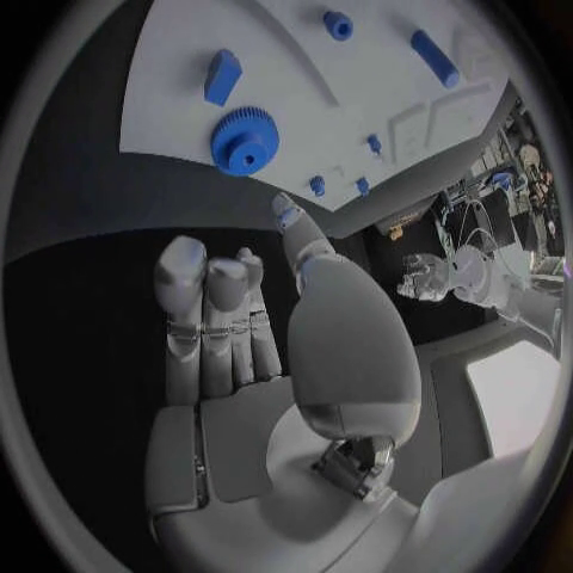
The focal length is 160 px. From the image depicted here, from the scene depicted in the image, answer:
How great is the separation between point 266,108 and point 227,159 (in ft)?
0.16

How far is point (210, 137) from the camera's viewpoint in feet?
0.35

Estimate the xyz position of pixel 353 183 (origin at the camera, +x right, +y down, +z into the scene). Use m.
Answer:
(0.134, -0.153, 0.259)

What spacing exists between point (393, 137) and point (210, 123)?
0.22 metres

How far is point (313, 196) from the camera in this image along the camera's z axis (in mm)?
270

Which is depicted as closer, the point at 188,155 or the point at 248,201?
the point at 188,155

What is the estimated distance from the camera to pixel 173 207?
0.17 metres

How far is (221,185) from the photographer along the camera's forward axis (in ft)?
0.56

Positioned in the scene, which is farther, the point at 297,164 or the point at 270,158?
the point at 297,164

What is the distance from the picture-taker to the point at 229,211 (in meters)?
0.23

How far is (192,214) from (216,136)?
12.6cm

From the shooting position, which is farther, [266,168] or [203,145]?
[266,168]

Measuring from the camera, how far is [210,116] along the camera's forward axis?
88 mm

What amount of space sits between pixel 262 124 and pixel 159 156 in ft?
0.30

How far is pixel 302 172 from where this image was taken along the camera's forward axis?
195 mm

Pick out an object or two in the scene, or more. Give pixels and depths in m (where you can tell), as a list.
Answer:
- gear (245, 142): 0.102 m
- blue block (222, 74)

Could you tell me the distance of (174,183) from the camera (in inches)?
5.29

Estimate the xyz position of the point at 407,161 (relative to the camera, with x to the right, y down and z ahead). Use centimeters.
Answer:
(23.1, -18.3, 20.8)
